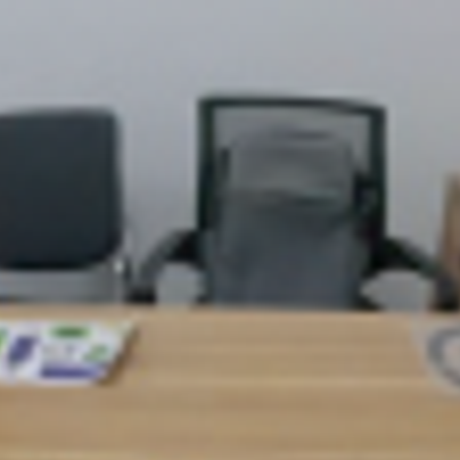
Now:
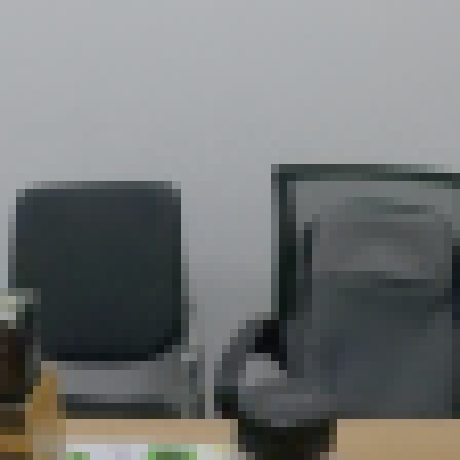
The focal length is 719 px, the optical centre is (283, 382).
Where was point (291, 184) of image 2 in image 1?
[214, 112]
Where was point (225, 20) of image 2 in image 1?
out of view
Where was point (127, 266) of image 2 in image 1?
[69, 184]
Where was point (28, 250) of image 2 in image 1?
out of view
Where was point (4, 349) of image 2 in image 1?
out of view
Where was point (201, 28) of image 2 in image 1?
out of view
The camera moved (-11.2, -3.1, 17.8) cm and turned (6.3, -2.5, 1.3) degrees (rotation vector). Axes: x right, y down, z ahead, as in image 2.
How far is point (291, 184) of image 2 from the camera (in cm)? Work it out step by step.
Same point in image 1: (214, 112)
Lens distortion: too large to triangulate
Estimated depth ≈ 141.0 cm
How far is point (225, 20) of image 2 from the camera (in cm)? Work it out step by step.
Same point in image 1: out of view, so can't triangulate
Estimated depth ≈ 155.4 cm
